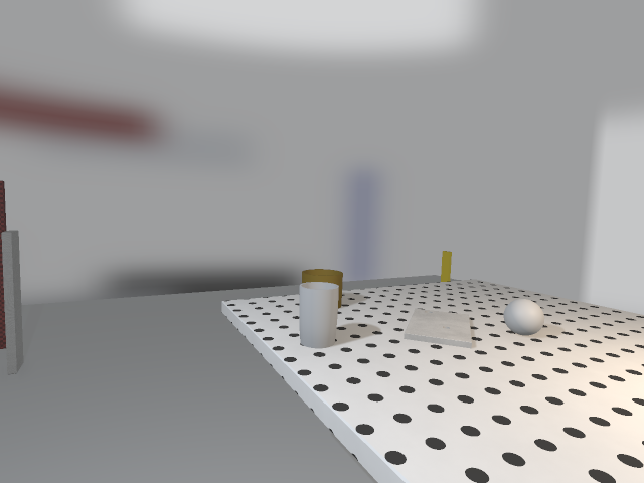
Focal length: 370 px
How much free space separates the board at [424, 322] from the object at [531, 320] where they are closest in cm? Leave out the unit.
6.5

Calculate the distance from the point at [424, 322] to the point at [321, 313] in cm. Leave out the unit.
25.3

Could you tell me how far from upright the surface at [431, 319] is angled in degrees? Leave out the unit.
90

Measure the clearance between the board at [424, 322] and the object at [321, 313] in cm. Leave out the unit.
12.9

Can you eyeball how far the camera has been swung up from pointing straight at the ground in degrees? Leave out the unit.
85

